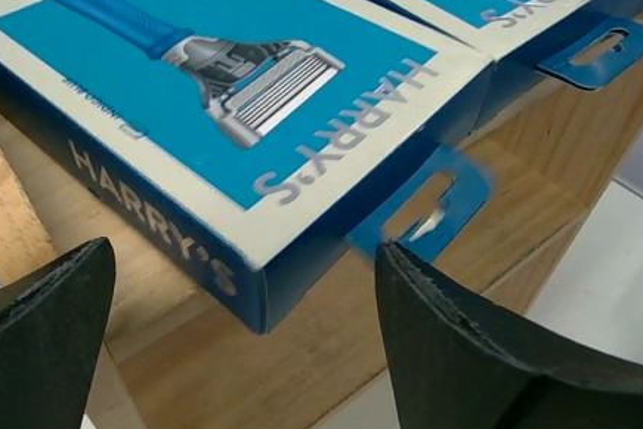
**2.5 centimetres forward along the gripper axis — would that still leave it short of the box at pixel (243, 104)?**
yep

